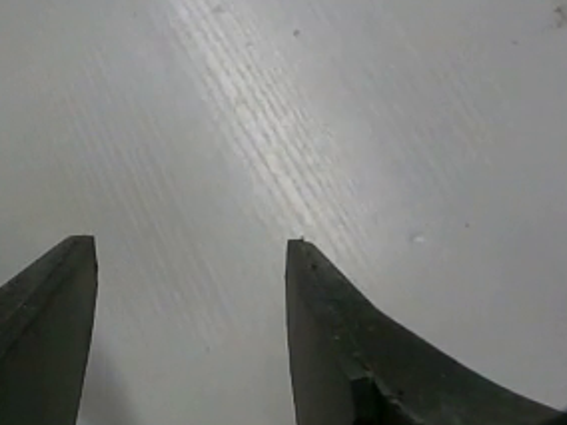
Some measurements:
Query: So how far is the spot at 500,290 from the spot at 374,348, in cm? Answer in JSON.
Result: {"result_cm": 24.9}
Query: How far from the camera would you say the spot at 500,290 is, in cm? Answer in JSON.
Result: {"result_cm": 33.0}
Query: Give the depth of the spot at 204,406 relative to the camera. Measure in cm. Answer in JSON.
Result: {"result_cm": 33.9}
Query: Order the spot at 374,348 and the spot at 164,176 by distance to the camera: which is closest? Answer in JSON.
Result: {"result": "spot at 374,348"}
